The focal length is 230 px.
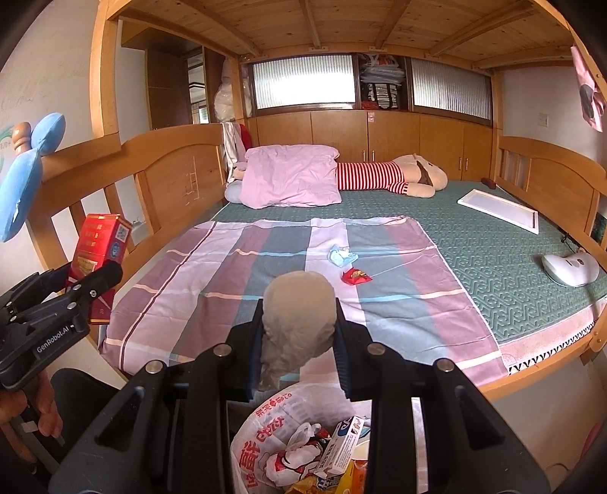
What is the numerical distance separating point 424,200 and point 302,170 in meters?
0.65

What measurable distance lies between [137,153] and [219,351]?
809 millimetres

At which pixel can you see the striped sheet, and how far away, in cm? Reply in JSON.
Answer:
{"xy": [235, 281], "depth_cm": 61.8}

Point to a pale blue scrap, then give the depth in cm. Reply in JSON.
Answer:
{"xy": [342, 255], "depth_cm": 65.7}

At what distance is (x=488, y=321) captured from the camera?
0.39 meters

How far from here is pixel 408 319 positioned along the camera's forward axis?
44.6 centimetres

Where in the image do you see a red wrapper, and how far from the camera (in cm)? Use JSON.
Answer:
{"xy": [356, 276], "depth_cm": 57.4}

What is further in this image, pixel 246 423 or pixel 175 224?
pixel 175 224

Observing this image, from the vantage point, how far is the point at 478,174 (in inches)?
54.38

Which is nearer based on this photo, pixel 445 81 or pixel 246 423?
pixel 246 423

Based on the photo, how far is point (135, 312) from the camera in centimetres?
50.5

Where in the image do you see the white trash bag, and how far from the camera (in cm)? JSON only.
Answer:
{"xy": [266, 422], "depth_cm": 26.2}

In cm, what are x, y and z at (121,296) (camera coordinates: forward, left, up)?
(55.7, 55.5, -15.5)

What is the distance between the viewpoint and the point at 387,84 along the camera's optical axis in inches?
53.12

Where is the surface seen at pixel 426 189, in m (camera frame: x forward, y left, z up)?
(1.111, -0.681, 0.309)

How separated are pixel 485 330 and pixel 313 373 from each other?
38.6cm

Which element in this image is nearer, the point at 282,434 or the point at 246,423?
the point at 246,423

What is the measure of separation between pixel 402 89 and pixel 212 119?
1.46m

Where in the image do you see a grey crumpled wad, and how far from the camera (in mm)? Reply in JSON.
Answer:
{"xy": [298, 312], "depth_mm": 98}

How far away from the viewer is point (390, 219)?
87.7cm

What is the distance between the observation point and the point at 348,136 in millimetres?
1448

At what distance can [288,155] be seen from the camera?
1.22 metres
